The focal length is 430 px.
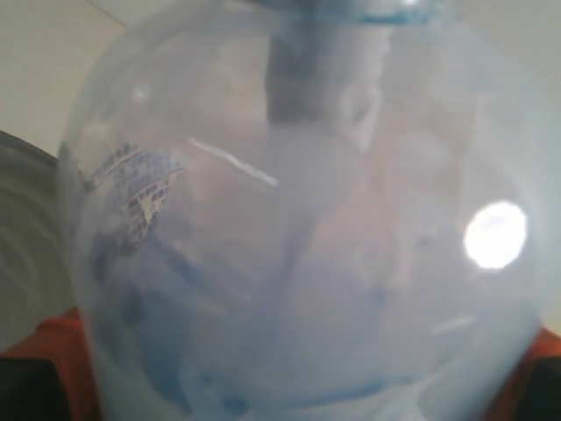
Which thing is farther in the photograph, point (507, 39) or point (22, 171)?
point (507, 39)

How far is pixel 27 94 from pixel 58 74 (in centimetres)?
5.2

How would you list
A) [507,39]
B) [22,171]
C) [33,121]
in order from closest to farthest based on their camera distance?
[22,171] < [33,121] < [507,39]

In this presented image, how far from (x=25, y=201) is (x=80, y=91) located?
152 millimetres

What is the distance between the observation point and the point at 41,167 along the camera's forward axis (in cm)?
27.9

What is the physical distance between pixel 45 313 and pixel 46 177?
0.100m

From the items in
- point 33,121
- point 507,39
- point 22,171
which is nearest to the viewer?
point 22,171

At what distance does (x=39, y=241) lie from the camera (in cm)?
24.3

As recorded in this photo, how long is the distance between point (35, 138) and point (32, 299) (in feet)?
0.461

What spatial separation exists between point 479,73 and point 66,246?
14.49 inches

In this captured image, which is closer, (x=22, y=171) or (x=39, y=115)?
(x=22, y=171)

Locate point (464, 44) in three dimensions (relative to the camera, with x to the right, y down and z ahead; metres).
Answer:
(0.170, -0.137, 0.401)

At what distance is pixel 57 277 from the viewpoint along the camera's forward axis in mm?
232

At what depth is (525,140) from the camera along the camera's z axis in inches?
15.60

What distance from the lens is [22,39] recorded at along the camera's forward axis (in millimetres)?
406

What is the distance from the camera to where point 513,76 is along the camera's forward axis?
400 millimetres

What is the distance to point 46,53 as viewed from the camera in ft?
1.334

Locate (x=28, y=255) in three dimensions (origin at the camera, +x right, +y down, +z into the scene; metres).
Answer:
(-0.134, 0.033, 0.233)

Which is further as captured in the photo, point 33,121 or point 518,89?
point 518,89

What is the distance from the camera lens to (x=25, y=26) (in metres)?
0.428

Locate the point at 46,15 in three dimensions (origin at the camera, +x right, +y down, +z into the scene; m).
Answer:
(-0.249, -0.191, 0.467)

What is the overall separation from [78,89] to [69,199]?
0.151 m

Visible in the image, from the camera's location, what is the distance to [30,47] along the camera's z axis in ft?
1.317
